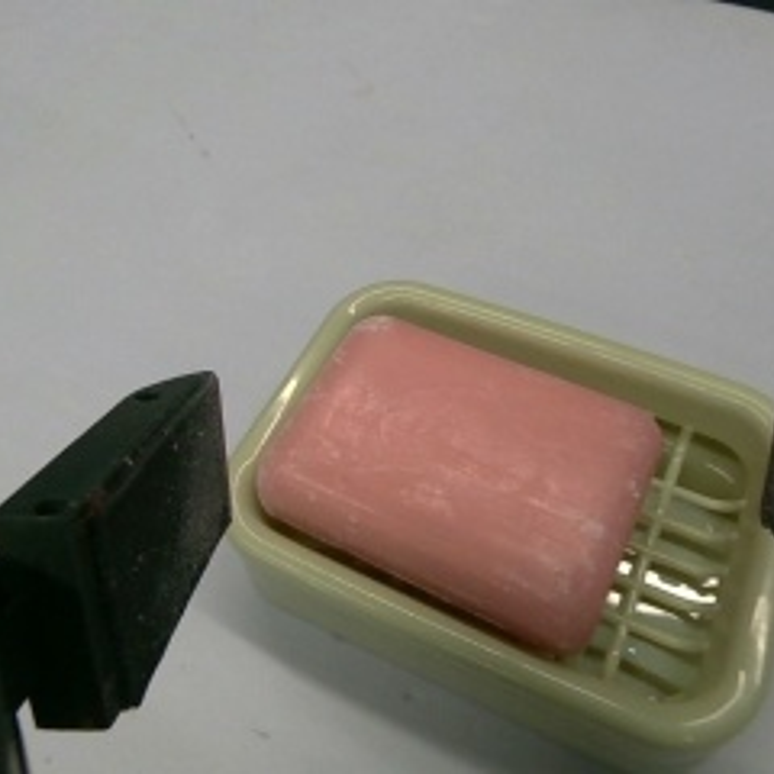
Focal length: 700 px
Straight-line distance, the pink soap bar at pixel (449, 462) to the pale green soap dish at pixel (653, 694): 6.2 cm.
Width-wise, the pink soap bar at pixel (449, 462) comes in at 5.1 cm.
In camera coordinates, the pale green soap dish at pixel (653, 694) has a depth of 14.1 cm.
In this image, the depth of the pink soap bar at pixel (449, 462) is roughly 14.4 cm.
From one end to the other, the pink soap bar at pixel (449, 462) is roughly 7.4 cm.
